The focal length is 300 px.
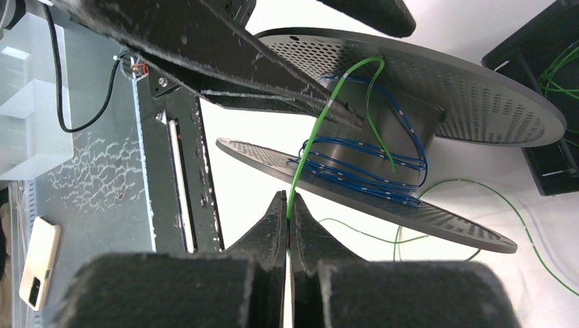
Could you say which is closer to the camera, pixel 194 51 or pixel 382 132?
pixel 194 51

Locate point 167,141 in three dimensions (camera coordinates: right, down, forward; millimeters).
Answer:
(-185, -34, 436)

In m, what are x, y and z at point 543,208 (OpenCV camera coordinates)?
(0.207, 0.036, 0.239)

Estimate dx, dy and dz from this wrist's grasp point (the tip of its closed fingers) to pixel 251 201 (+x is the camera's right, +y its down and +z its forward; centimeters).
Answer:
(-4.9, 2.9, 21.7)

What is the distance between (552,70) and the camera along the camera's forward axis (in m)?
0.232

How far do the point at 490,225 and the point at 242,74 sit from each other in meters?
0.260

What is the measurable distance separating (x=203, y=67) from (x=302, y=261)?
0.064m

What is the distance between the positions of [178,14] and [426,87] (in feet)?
0.374

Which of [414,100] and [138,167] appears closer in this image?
[414,100]

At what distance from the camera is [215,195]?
394mm

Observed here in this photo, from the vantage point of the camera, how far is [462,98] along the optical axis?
0.141 meters

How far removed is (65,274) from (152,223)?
0.826ft

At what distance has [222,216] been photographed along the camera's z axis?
385 mm

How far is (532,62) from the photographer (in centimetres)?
21.9

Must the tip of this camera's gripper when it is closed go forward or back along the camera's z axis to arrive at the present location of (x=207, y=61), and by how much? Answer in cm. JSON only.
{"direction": "back", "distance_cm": 5.9}

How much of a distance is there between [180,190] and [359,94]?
333 mm

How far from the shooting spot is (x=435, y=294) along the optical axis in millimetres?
31

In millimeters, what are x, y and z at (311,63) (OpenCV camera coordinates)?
(11, -56, 163)

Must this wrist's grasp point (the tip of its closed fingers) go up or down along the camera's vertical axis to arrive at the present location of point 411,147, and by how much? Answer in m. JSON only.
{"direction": "up", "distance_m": 0.026}

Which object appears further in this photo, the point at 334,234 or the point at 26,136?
the point at 26,136

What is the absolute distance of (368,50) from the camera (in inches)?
4.96

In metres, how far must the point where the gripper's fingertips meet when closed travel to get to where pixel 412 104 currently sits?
0.083

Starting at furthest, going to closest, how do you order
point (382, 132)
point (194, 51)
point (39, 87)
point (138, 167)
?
1. point (39, 87)
2. point (138, 167)
3. point (382, 132)
4. point (194, 51)

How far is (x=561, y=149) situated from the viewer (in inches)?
7.94

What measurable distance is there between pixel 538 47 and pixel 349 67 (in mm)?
172

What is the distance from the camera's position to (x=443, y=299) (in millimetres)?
30

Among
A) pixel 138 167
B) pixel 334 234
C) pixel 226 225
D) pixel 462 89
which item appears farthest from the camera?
pixel 138 167
